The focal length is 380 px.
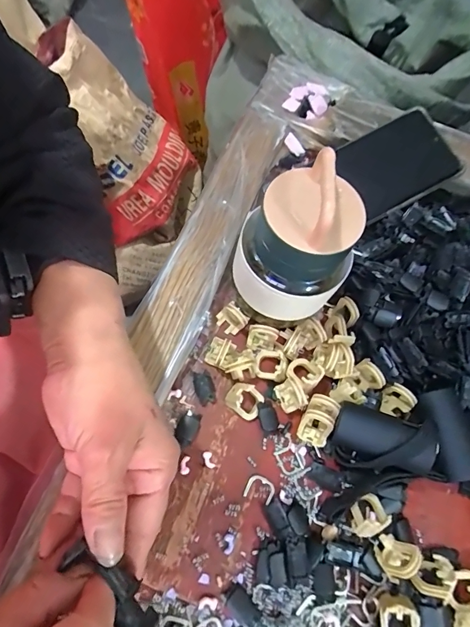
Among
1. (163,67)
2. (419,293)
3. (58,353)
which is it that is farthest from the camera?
(163,67)

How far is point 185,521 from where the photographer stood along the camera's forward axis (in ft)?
0.822

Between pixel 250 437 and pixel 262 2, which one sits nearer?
pixel 250 437

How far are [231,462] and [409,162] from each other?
0.932 ft

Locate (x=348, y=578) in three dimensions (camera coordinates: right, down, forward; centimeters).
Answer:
(7.2, 16.9, 24.3)

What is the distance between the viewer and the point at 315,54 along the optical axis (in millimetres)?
438

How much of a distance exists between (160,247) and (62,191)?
0.650m

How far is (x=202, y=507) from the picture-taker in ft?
0.835

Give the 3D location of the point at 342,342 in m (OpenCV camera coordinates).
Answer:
(0.081, 0.022, 0.287)

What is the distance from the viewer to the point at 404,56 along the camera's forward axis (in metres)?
0.589

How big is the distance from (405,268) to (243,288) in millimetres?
135

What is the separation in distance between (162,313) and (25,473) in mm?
175

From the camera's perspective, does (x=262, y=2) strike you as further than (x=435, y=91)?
Yes

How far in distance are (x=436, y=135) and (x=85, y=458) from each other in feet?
1.234

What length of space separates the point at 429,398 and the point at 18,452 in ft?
1.009

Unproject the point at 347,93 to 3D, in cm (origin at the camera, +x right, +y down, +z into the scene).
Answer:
(11.3, -22.1, 38.5)

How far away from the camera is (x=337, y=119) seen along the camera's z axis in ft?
1.181

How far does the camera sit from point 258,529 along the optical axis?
251 mm

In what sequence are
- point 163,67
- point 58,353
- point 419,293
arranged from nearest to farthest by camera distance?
point 58,353 < point 419,293 < point 163,67

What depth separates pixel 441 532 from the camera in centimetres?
26.2

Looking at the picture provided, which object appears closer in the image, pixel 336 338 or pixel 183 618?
pixel 183 618

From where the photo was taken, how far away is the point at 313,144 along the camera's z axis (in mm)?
367

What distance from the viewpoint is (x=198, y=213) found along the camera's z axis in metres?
0.325
